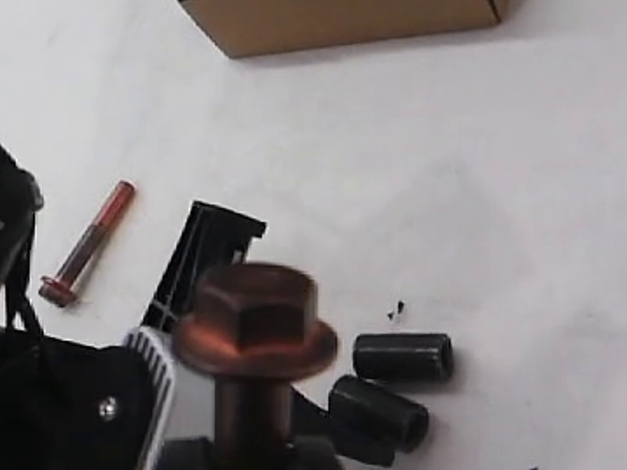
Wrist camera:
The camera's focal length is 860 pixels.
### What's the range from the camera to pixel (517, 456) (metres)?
~0.294 metres.

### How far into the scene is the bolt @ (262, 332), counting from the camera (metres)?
~0.089 metres.

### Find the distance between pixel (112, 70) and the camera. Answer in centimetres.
~48.1 centimetres.

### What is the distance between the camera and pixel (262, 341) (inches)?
~3.5 inches.

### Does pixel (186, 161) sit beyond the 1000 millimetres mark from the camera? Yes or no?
No.

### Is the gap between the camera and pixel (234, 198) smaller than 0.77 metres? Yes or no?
Yes.

